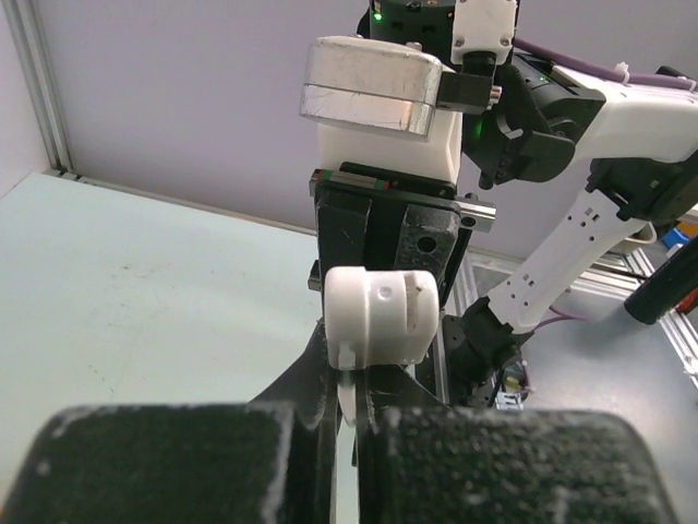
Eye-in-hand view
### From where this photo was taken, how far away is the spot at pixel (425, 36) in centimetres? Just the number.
19.2

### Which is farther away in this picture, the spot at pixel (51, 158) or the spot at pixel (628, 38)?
spot at pixel (51, 158)

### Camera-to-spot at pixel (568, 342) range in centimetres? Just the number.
77.1

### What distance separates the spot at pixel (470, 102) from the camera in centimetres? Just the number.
15.3

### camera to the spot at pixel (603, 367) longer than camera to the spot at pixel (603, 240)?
yes

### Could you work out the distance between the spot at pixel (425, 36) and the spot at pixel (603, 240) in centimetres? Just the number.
37.0

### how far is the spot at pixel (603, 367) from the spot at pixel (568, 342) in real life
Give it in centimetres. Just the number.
6.9

